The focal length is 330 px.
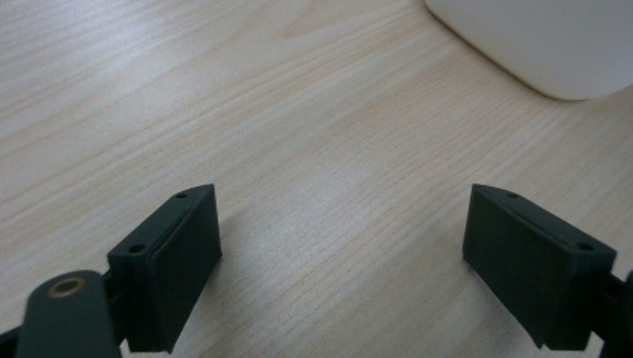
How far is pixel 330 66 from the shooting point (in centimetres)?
14.1

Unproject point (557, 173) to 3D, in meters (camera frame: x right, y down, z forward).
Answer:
(0.089, -0.002, 0.119)

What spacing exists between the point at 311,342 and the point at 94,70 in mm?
139

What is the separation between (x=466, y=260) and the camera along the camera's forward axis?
10.3 centimetres

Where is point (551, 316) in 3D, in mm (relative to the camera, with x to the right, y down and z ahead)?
(46, 27, 63)

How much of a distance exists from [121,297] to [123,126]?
0.086 metres

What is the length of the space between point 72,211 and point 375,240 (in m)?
0.102

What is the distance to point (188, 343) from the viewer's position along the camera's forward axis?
0.091 meters

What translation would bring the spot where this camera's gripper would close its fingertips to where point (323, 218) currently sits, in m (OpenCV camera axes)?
(-0.007, 0.006, -0.004)

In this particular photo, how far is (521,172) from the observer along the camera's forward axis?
0.391 feet

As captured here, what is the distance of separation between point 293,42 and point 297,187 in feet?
0.240

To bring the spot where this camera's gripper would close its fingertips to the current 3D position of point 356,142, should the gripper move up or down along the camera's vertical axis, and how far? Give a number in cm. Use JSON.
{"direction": "up", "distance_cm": 2.1}

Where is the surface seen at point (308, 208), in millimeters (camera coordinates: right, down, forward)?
(-3, 10, 111)

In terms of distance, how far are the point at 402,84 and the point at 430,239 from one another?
0.068 m

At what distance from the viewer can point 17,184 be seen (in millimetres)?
112

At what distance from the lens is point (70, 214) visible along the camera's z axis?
10.8 cm

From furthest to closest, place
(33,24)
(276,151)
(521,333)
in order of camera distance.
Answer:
(33,24) > (276,151) > (521,333)

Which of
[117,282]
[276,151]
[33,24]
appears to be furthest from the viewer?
[33,24]

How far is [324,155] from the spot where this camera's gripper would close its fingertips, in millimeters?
19

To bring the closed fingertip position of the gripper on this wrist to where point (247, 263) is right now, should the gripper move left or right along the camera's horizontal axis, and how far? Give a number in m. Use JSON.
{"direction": "left", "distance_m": 0.031}

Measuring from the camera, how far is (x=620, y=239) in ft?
0.353

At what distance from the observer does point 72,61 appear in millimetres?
139

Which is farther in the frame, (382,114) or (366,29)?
(366,29)

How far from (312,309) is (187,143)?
75 millimetres

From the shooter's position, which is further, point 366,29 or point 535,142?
point 366,29

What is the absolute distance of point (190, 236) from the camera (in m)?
0.073
